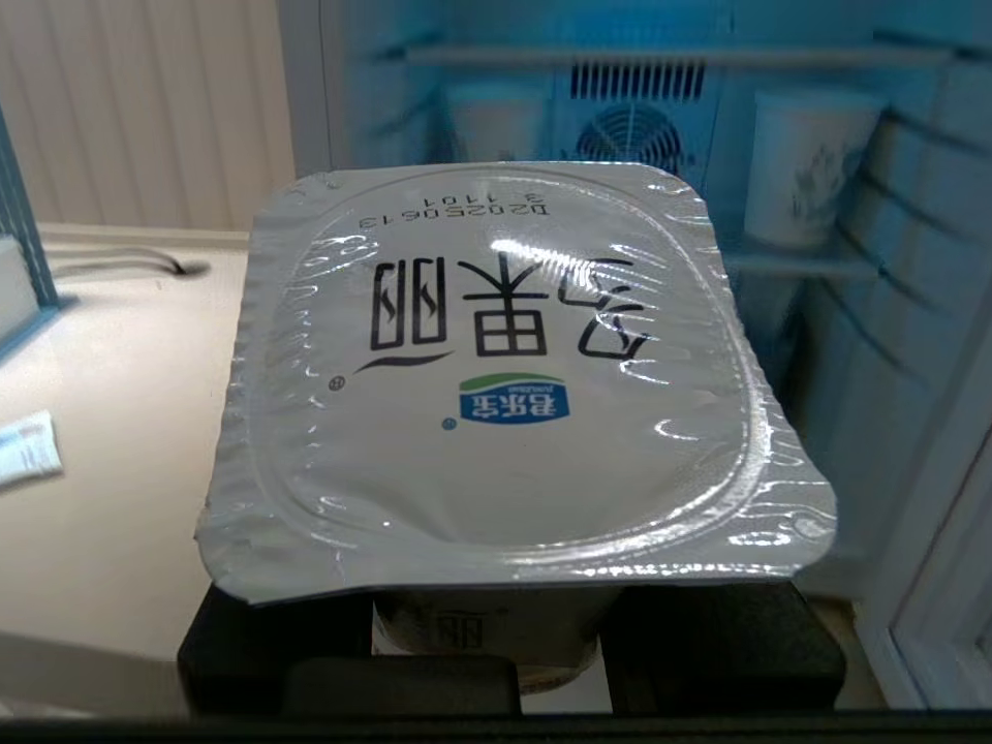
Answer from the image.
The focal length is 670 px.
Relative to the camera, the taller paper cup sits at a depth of 16.1 inches.
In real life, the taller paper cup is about 3.8 inches long.
